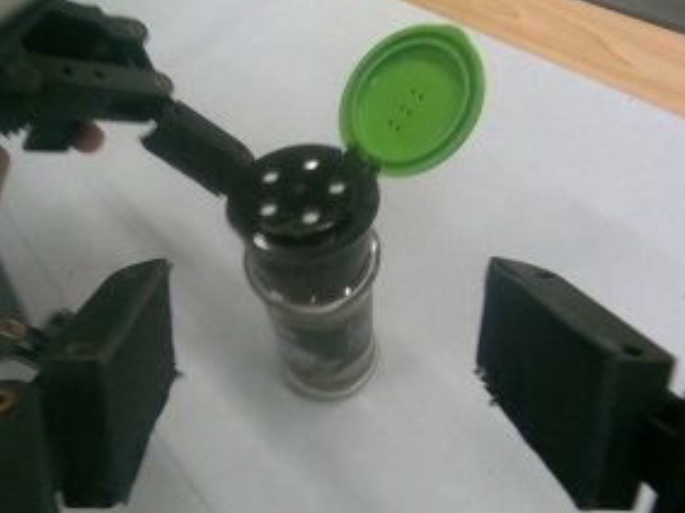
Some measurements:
If you stretched a string from the jar at (318, 308) straight to the lid at (412, 95), how long would it be?
0.064 m
Which object has the greater depth, the lid at (412, 95) or the surface at (584, 284)?
the surface at (584, 284)
Distance of the jar at (318, 308) from the lens?
0.153 m
